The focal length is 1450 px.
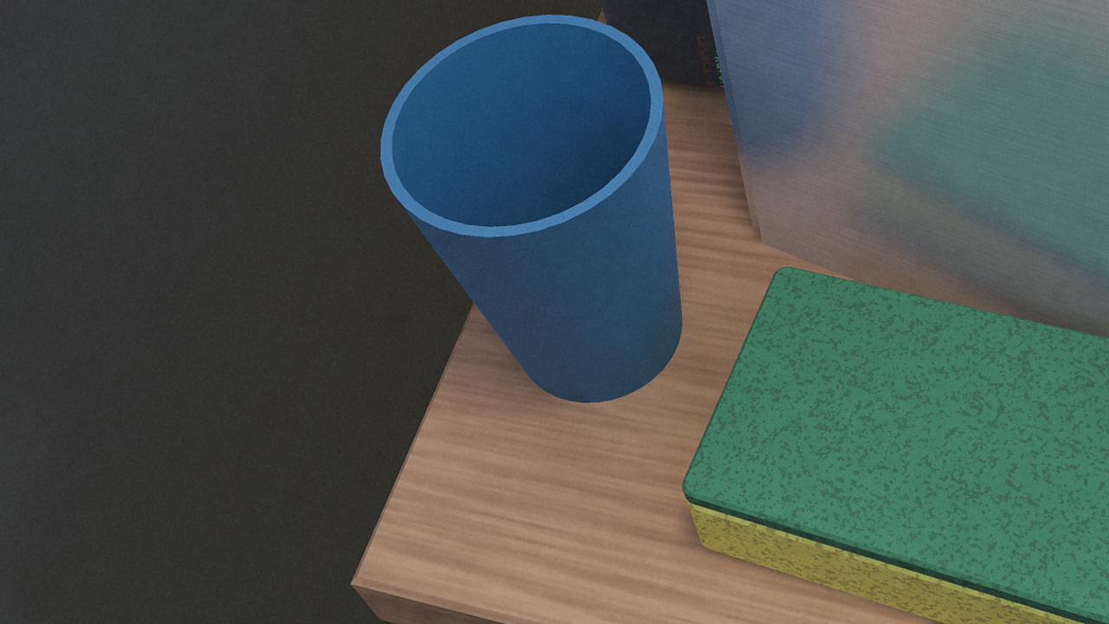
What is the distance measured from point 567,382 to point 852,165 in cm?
10.0

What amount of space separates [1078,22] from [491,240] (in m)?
0.138

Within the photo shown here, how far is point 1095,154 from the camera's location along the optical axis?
1.061ft

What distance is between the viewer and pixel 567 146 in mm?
413

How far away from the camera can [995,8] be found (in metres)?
0.306

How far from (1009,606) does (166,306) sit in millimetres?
445

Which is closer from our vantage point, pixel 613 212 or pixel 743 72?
pixel 613 212

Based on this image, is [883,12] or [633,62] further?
[633,62]

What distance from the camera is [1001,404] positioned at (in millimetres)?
357

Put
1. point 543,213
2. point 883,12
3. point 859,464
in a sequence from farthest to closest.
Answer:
point 543,213 > point 859,464 > point 883,12

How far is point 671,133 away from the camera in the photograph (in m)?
0.476

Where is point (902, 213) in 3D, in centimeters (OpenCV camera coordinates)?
(9.2, -2.6, 38.6)

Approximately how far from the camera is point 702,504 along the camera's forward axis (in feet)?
1.196

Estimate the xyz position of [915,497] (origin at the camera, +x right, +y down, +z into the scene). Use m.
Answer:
(0.087, 0.044, 0.348)

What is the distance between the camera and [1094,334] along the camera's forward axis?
1.237 feet

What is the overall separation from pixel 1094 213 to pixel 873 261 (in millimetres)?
82

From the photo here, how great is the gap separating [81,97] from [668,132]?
263mm

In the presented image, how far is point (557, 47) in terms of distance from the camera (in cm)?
38.5

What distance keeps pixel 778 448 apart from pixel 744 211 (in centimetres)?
10.9

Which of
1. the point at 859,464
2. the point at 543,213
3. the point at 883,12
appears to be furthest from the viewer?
the point at 543,213

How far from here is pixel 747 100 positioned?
1.270ft

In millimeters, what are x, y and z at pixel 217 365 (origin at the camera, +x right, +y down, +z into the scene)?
(-166, 26, 714)
